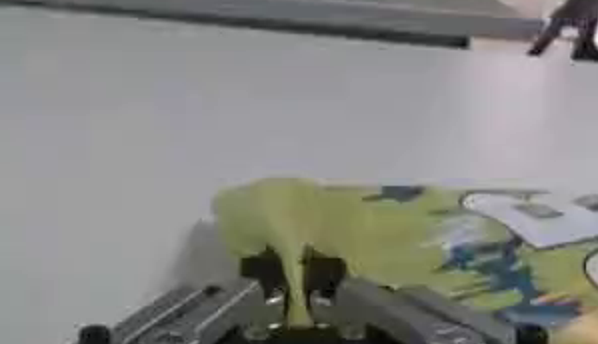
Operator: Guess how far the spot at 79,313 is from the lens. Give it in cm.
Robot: 23.7 cm
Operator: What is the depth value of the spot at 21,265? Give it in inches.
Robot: 10.1 in
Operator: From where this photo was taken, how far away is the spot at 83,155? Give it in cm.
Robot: 34.2 cm
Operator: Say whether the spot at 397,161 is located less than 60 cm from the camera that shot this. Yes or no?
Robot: yes
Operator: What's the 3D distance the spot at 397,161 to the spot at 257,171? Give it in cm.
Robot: 8.7 cm
